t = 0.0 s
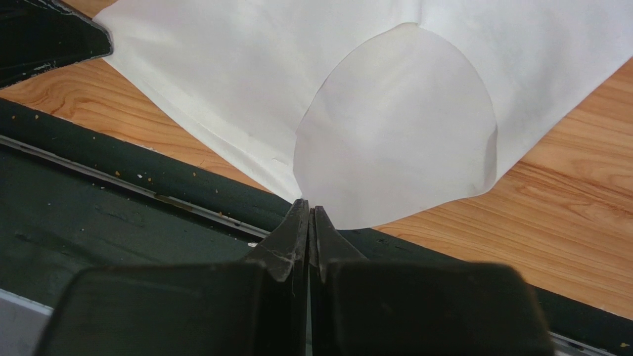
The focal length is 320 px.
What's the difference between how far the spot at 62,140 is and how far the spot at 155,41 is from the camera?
4.2 cm
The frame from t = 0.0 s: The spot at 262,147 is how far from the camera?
19.2 cm
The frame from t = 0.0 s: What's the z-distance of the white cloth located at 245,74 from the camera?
18.1 cm
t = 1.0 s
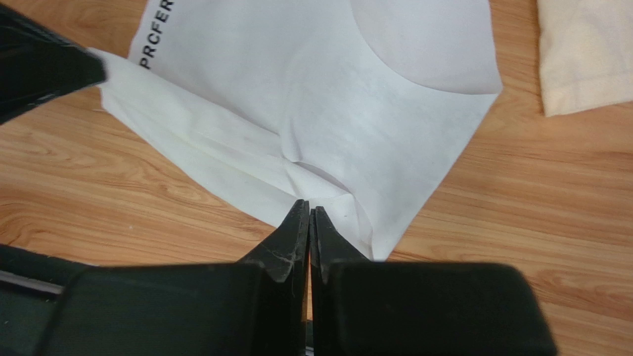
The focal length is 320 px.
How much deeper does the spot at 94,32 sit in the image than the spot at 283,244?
11.4 cm
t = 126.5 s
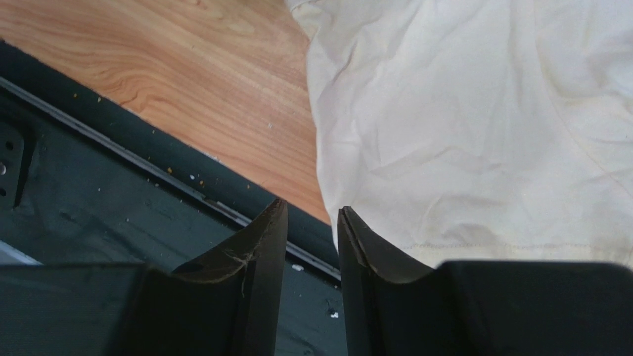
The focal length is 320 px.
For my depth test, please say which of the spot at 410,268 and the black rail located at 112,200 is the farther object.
the black rail located at 112,200
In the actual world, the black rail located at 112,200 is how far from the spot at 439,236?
22.6 cm
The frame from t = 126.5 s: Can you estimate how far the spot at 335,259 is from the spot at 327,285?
1.8 cm
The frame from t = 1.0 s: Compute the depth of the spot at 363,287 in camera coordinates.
3.3 cm
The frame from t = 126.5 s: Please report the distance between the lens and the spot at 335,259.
21.9 cm
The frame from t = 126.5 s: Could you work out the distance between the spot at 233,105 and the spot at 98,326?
17.5 cm
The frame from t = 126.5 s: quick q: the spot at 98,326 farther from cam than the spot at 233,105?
nope
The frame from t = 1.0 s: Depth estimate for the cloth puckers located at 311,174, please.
21.5 cm
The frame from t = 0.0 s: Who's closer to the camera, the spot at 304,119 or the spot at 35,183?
the spot at 304,119
